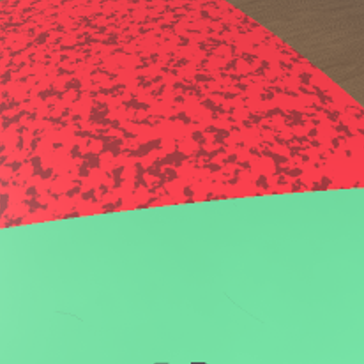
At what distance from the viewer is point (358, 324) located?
0.218m

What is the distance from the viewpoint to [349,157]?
11.62 inches

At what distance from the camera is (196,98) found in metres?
0.330

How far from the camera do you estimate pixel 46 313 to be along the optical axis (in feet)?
0.722

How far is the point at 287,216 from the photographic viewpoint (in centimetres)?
26.2

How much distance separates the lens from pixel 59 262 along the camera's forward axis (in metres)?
0.240

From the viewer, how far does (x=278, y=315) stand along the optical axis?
8.72 inches

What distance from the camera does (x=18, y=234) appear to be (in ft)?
0.829
